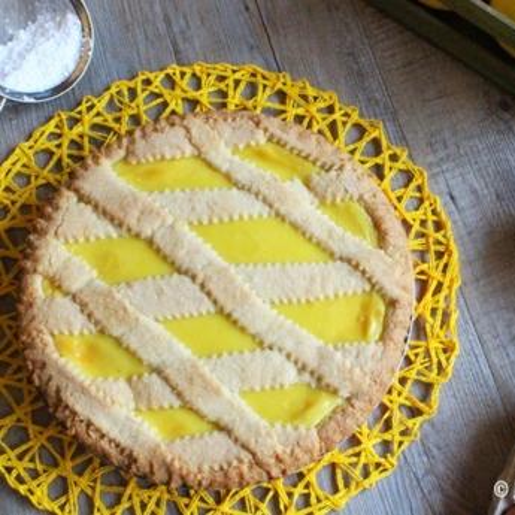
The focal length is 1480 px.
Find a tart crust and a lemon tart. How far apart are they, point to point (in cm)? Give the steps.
Tart crust: at (348, 250), depth ≈ 97.1 cm
Lemon tart: at (217, 300), depth ≈ 95.8 cm
Gap across the image ≈ 9.1 cm
Depth gap = 97.1 - 95.8 = 1.3 cm
Distance = √(gap across the image² + depth gap²) = √(9.1² + 1.3²) = 9.2 cm
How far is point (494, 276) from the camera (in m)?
1.01
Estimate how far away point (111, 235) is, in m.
0.97
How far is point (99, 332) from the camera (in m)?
0.95
